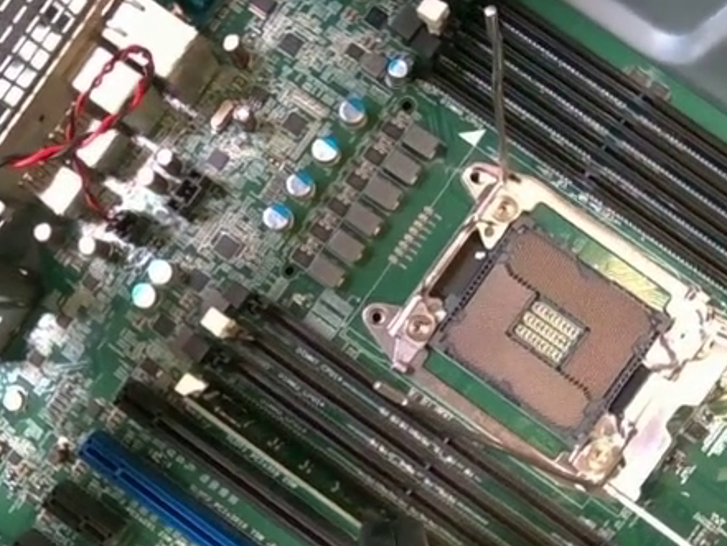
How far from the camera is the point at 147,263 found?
21.4 centimetres

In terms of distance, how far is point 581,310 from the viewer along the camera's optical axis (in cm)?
21.0

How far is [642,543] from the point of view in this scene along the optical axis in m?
0.21

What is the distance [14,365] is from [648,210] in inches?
8.45

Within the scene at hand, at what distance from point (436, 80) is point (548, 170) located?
0.153 feet

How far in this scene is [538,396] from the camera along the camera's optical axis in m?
0.21

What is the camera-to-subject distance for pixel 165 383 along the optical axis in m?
0.21

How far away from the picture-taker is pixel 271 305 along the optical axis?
20.7 centimetres

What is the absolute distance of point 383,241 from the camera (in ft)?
0.70

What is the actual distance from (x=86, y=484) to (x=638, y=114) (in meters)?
0.22

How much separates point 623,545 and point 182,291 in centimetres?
16.6

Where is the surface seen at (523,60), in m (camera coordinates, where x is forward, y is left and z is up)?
(0.210, -0.051, 0.068)

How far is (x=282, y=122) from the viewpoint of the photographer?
0.22 meters

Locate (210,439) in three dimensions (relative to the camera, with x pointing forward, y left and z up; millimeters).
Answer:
(206, 49, -54)

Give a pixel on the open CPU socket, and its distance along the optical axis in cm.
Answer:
(551, 324), 21.1 cm
